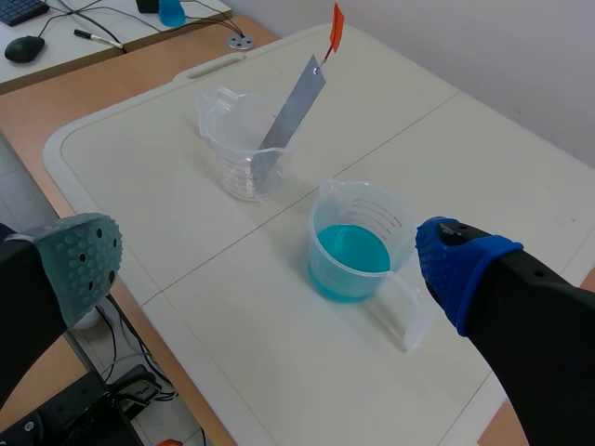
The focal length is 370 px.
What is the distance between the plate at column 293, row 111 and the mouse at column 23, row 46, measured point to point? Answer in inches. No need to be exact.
Around 33 in.
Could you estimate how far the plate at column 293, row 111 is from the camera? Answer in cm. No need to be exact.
The camera is 37 cm from the plate at column 293, row 111.
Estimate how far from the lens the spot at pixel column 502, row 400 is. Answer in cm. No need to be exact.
Around 33 cm.
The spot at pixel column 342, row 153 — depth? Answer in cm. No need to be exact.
Estimated at 48 cm.
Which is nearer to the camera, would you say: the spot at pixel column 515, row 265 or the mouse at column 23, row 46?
The closer one is the spot at pixel column 515, row 265.
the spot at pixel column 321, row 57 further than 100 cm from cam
no
